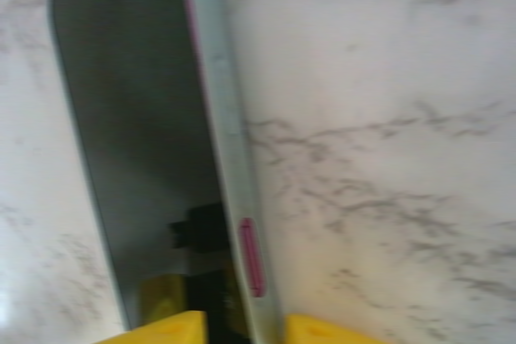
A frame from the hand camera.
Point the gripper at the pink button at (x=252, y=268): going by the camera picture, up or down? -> Up.
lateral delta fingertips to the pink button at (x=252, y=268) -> 0.2 cm right.
